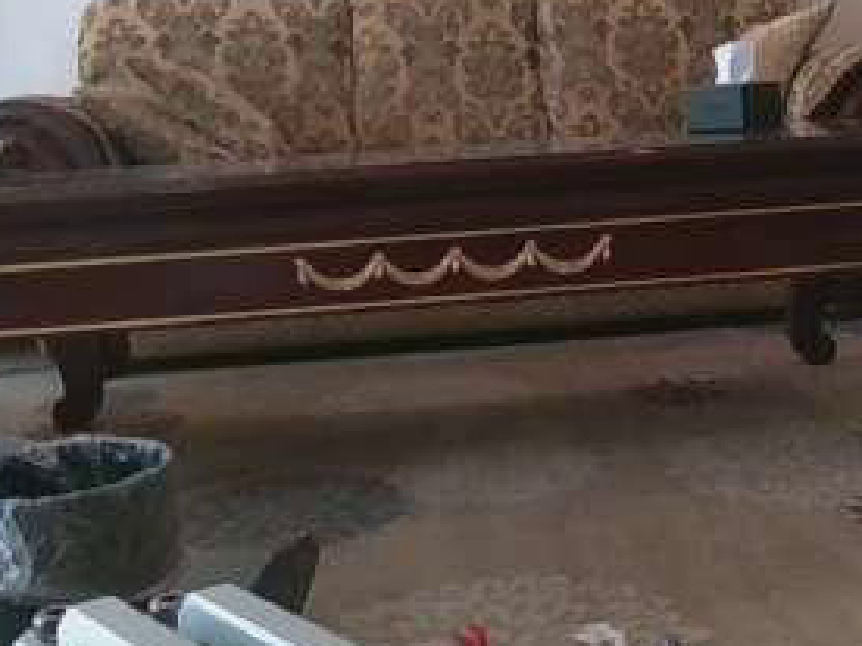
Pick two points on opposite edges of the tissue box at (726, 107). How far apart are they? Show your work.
Real size ≈ 16.6 cm
Edges: (685, 107), (782, 107)
Size in pixels = 782 − 685 = 97 px
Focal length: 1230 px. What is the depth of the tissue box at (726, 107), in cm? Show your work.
Distance = focal length × real size ÷ size in pixels = 1230 × 16.6 ÷ 97 = 210.5 cm
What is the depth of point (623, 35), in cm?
346.5
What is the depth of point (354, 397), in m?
2.521
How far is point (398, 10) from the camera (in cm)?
345.4
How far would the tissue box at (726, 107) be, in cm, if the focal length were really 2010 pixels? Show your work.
Distance = focal length × real size ÷ size in pixels = 2010 × 16.6 ÷ 97 = 344.0 cm
